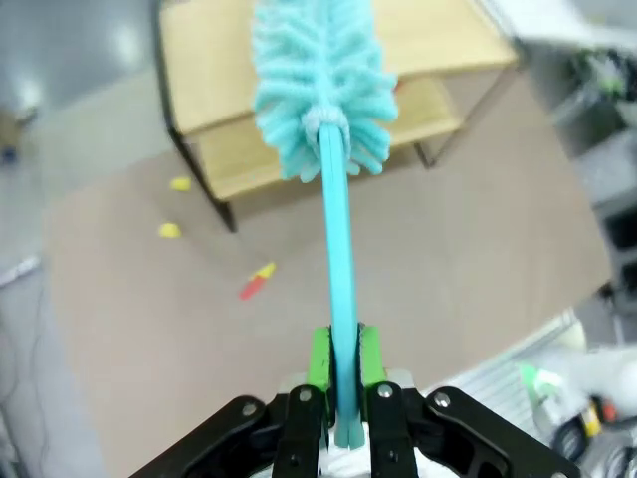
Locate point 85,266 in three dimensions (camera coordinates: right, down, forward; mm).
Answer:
(-458, 42, 594)

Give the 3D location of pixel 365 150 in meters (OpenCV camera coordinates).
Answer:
(0.020, -0.044, 0.164)

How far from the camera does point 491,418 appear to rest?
87 mm

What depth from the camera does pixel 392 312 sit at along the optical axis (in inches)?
24.75

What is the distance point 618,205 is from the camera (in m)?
1.425

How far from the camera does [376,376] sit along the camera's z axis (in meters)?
0.114

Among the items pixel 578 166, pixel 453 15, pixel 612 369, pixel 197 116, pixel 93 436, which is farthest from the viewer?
pixel 578 166

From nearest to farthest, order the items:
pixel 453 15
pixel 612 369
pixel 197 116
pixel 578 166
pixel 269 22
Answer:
pixel 269 22 → pixel 197 116 → pixel 453 15 → pixel 612 369 → pixel 578 166

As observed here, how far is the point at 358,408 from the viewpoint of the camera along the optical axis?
130 millimetres

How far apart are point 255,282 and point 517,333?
51.8 centimetres

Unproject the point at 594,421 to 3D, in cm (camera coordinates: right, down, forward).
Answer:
(71.2, 46.3, 66.8)

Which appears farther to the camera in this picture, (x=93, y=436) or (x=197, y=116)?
(x=93, y=436)

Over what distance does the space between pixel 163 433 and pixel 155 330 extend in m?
0.192

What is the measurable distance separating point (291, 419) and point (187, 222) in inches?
23.35

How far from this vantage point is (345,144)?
0.495 ft

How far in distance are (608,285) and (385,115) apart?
221.3 cm

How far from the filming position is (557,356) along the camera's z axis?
71.0cm

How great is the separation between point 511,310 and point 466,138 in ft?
1.220

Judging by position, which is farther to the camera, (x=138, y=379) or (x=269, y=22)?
(x=138, y=379)

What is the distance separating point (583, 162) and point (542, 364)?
146.5 cm

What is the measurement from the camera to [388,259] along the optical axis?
0.648 meters

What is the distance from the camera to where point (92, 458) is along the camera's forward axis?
1.218 metres

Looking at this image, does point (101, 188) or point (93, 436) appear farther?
point (93, 436)
